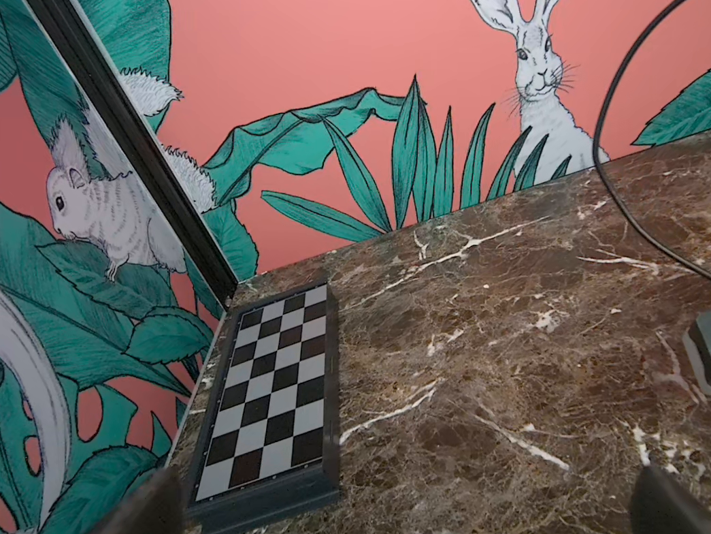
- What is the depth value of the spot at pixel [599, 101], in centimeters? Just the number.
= 59.8
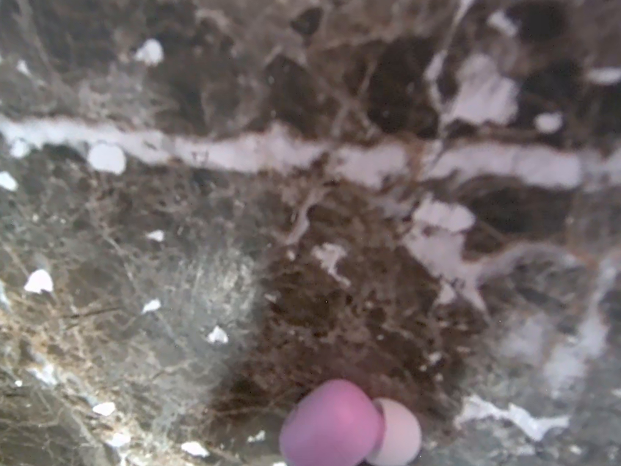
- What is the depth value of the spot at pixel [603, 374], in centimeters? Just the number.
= 8.1
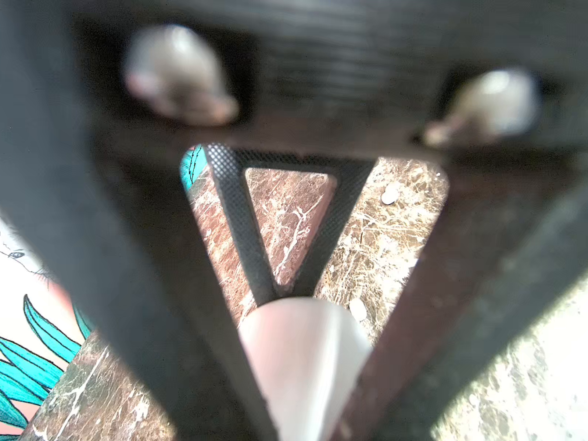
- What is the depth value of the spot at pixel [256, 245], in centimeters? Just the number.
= 9.3
